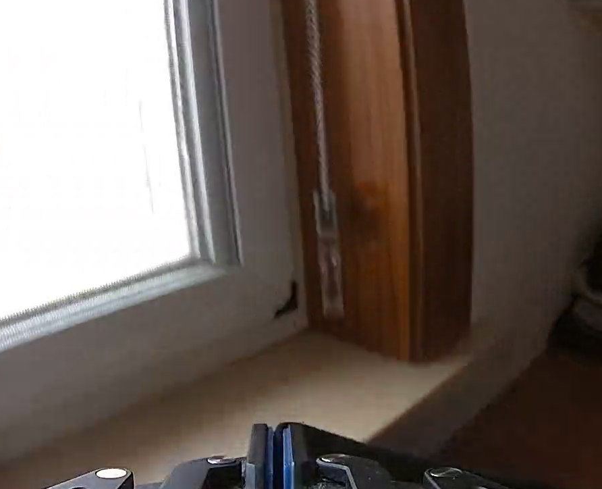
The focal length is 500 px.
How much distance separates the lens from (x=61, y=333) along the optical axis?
27.5 cm

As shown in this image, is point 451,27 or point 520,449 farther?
point 520,449

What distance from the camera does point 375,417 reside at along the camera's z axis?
29.3 centimetres

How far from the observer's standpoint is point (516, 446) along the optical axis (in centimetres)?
41.9

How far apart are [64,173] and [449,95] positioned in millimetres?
262

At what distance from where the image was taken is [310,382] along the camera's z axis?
0.340m

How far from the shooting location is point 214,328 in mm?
355

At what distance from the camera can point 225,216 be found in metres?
0.364

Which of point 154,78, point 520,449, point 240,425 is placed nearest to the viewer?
point 240,425

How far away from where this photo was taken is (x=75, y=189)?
307 millimetres

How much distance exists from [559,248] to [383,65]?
38.6 cm

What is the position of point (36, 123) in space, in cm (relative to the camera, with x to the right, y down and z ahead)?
(-16.4, -8.0, 28.4)

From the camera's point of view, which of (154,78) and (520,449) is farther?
(520,449)

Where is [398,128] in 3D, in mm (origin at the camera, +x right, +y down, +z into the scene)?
(63, -76, 324)

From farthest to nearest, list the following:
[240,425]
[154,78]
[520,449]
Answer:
[520,449], [154,78], [240,425]

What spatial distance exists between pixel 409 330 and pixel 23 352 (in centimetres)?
25.4

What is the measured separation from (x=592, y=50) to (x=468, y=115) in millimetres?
472

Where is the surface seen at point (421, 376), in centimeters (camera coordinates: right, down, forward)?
(8.4, 8.9, 33.6)

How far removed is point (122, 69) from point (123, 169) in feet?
0.232

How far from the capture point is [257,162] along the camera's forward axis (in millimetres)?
367

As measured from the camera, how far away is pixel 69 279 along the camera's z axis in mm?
307

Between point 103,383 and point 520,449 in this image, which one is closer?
point 103,383

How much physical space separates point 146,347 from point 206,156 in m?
0.137
